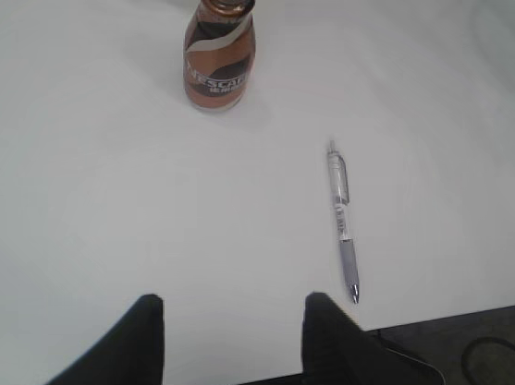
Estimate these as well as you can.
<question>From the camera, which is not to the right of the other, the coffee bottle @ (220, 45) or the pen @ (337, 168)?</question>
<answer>The coffee bottle.</answer>
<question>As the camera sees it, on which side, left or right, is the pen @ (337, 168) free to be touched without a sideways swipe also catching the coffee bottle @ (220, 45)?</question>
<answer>Right.</answer>
